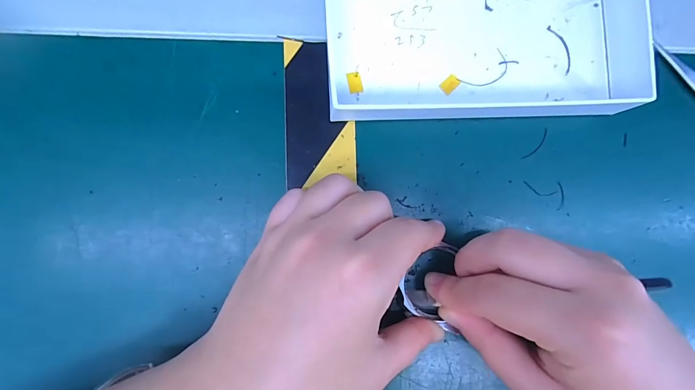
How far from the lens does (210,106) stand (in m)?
0.19

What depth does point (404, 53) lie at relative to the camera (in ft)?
0.64

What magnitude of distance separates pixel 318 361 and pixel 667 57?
27.1cm

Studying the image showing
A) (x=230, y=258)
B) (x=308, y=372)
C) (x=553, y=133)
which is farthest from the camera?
(x=553, y=133)

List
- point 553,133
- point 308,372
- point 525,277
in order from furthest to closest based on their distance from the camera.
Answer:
point 553,133
point 525,277
point 308,372

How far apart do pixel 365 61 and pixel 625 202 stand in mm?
182

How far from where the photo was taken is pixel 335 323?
0.12 meters

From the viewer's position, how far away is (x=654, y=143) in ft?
0.71

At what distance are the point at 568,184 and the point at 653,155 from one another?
0.06 m

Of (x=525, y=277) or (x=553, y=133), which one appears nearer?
(x=525, y=277)

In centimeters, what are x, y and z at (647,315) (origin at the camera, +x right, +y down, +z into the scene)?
(11.3, 4.6, 12.9)

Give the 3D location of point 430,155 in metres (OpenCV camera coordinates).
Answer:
(0.048, -0.023, 0.198)

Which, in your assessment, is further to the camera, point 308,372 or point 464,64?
point 464,64

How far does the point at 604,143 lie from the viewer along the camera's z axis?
0.21 m

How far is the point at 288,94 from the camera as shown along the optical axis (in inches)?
7.53

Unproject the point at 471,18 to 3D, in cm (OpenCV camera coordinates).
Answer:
(7.3, -10.4, 20.0)

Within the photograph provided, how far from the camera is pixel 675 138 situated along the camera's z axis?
0.22 metres

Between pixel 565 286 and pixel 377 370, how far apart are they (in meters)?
0.08

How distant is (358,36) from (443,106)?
2.45 inches

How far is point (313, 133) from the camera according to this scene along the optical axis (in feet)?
0.63

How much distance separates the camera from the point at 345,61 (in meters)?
0.19

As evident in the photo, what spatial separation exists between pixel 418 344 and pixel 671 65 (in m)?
0.23

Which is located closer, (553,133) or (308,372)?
(308,372)
